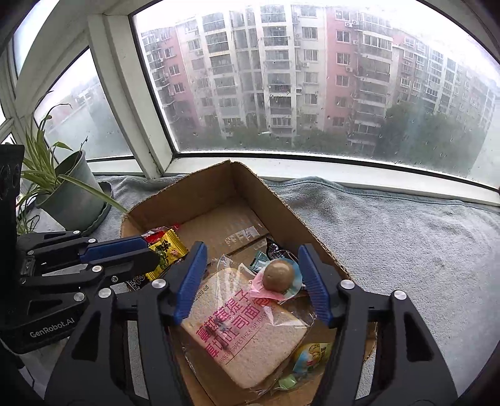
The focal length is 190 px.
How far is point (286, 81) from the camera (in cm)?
21.4
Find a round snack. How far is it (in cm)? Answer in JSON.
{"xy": [278, 276], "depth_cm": 15.0}
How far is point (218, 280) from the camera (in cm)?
15.6
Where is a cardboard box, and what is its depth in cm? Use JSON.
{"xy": [222, 206], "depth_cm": 27.0}
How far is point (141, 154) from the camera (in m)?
0.29
